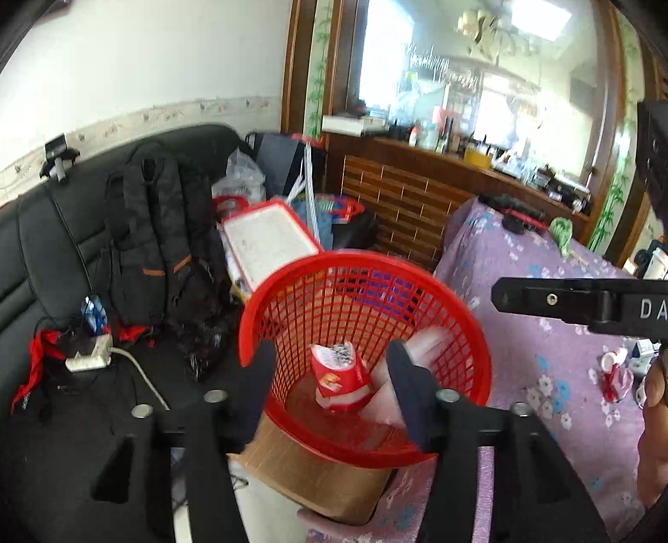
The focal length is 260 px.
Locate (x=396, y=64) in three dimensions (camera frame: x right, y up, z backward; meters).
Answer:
(0.298, 0.978, -0.917)

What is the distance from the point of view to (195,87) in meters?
0.851

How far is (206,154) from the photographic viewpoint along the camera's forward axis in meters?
0.842

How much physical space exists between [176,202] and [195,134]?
513 millimetres

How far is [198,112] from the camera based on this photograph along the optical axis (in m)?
0.933

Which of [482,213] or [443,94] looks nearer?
[482,213]

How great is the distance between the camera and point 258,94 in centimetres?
117.6

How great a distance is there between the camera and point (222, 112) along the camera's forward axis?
3.432 ft

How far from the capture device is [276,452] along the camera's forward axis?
249 mm

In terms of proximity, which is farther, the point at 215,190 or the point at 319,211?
the point at 319,211

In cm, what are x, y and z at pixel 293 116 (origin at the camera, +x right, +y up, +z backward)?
(-20.4, 79.8, -116.0)

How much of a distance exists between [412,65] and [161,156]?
3.591 ft

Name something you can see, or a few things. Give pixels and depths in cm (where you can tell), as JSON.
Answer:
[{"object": "black sofa", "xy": [45, 258]}, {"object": "backpack", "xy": [156, 232], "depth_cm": 53.4}, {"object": "red carton", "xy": [340, 377], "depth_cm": 27.5}, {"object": "red mesh basket", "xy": [266, 309]}]

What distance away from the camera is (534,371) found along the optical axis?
0.204 m

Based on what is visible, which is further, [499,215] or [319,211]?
[319,211]

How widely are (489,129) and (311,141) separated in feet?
2.523

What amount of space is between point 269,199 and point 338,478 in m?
0.940

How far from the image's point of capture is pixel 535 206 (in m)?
0.713
